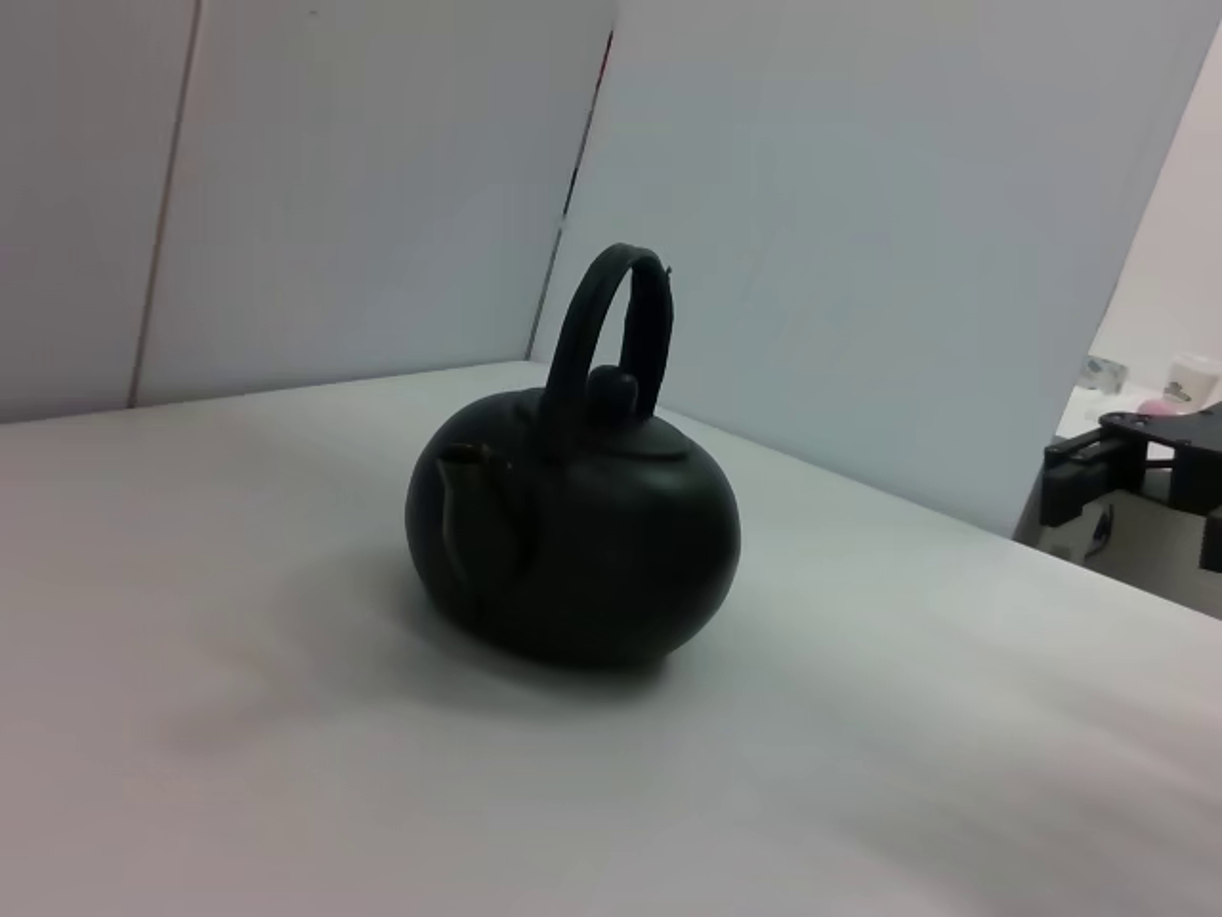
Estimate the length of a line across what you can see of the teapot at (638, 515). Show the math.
Actual size: about 11.7 cm
Endpoints: (504, 392), (724, 595)
Size in pixels = sqrt((724 - 504)^2 + (595 - 392)^2) = 299 px
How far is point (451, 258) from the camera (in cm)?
79.2
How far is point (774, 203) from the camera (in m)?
0.842
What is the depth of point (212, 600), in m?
0.422
